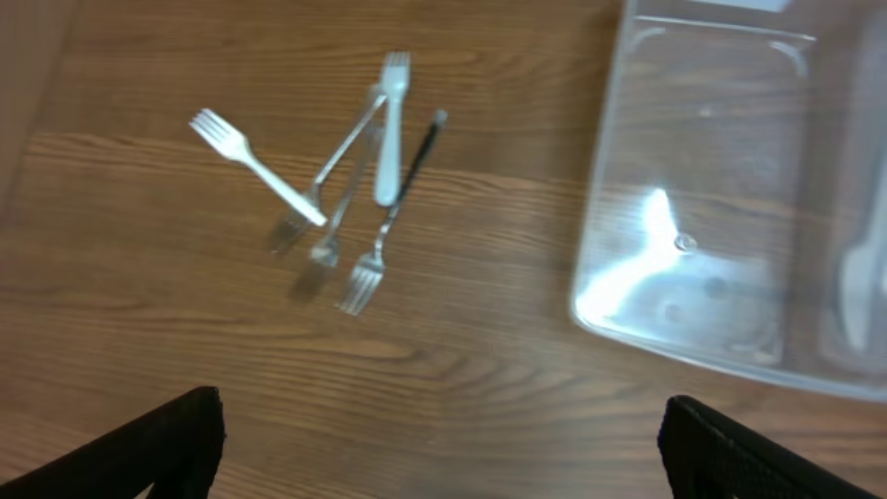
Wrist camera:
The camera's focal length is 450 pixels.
If a crop mistakenly cut the white plastic fork at (219, 133) out of the photo, which half was kept, right or left?
Answer:
right
In a sideways sweep starting at the far left edge of the camera view, does the gripper line up with the white plastic fork at (219, 133) before or after its current spot?
Answer:
before
After rotating the image 180 degrees, would the metal fork at (367, 272) be shown higher than the white plastic fork at (219, 133)?
Answer:
yes
